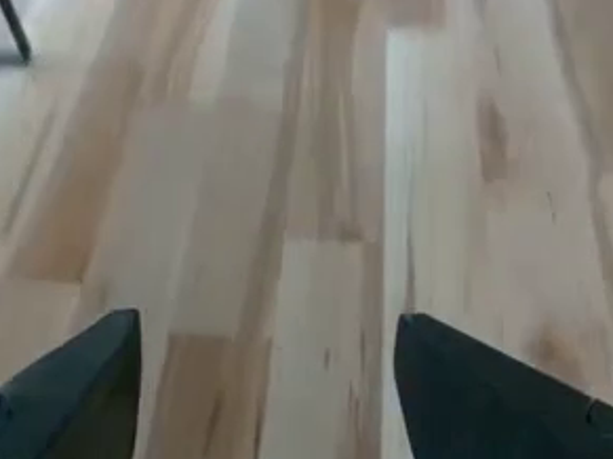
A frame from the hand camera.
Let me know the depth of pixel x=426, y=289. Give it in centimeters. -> About 29.4 cm from the camera.
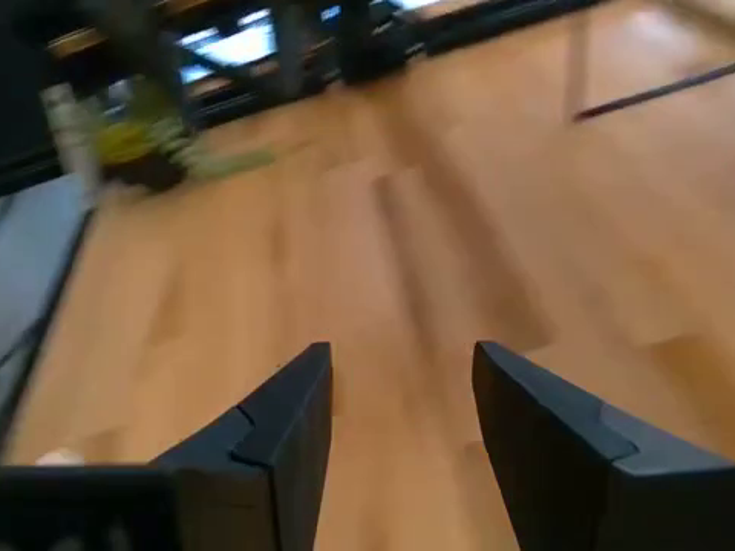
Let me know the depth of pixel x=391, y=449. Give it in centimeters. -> About 29.5 cm from the camera.
